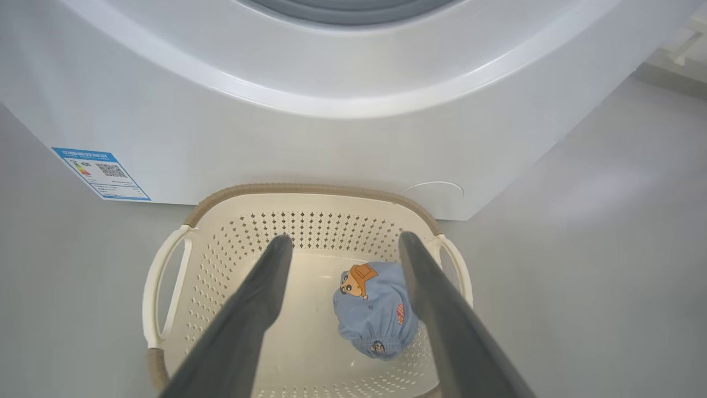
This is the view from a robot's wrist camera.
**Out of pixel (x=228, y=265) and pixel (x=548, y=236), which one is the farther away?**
pixel (x=548, y=236)

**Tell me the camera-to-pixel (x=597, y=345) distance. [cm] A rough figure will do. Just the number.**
43

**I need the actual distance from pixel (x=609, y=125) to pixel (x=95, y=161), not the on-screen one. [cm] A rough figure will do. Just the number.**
127

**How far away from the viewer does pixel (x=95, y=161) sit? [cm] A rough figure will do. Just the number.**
31

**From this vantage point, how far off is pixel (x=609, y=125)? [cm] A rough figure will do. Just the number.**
85

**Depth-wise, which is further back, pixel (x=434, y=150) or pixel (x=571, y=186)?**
pixel (x=571, y=186)

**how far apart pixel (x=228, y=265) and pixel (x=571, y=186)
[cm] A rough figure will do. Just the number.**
76

